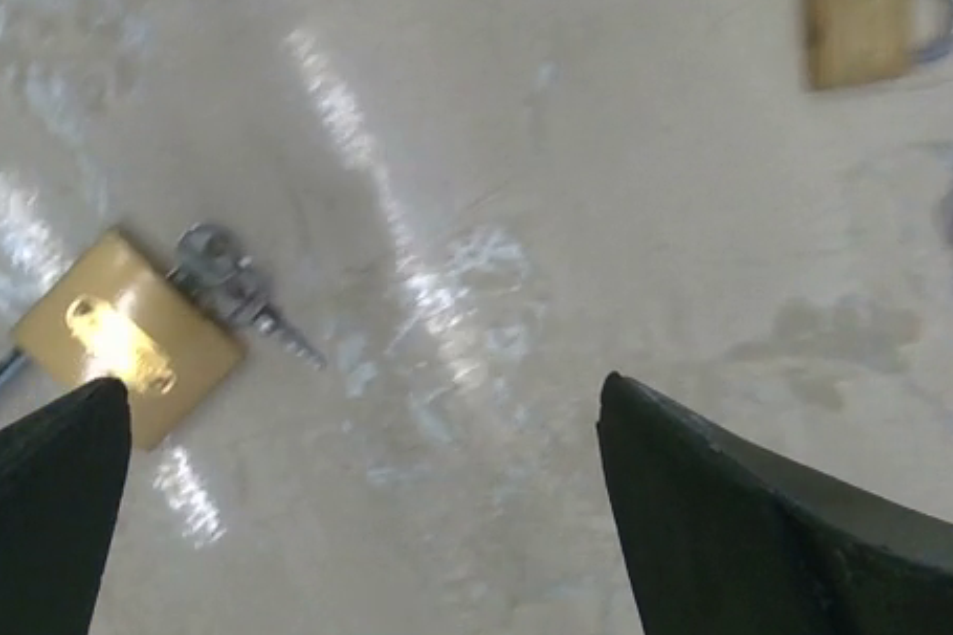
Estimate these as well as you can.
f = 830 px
- need to line the fingers up with the brass padlock located at (859, 9), which way, left or right?
= right
- With 40 centimetres more along my pointing direction, would I still be short of the brass padlock located at (859, 9)? Write 1 for yes and 0 for no.
= 0
